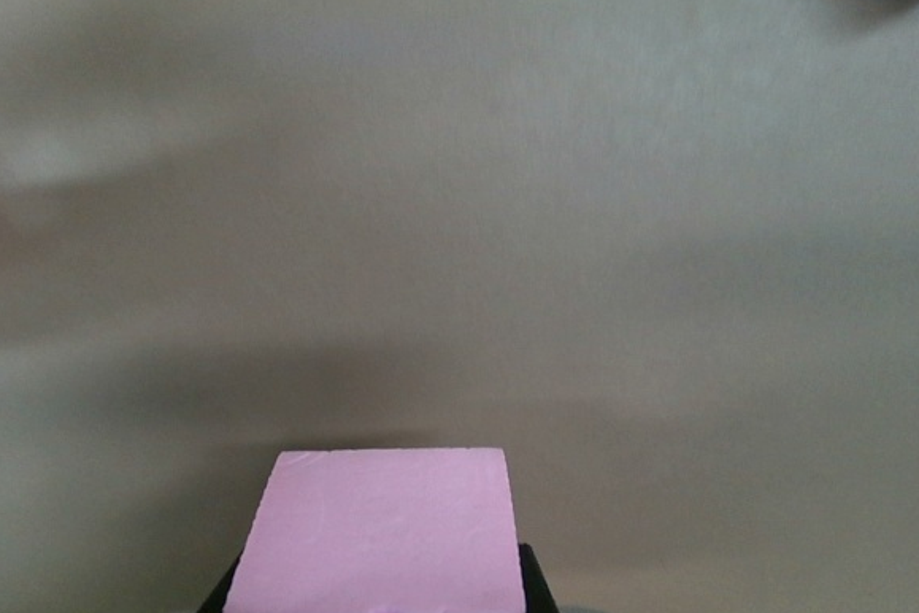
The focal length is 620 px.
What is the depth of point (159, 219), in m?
0.238
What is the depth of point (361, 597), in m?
0.118
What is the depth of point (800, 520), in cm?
25.5
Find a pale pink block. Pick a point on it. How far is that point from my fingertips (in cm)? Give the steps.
Where the fingertips would meet: at (388, 567), depth ~ 16.4 cm
Pale pink block: at (373, 610), depth ~ 11.5 cm
Ahead = object depth - fingertip depth = 11.5 - 16.4 = -4.9 cm
Right of the fingertips ~ 0.0 cm
Down from the fingertips ~ -1.0 cm
Straight-line distance = sqrt(ahead**2 + right**2 + down**2) = sqrt((-4.9)**2 + 0.0**2 + (-1.0)**2) = 5.0 cm
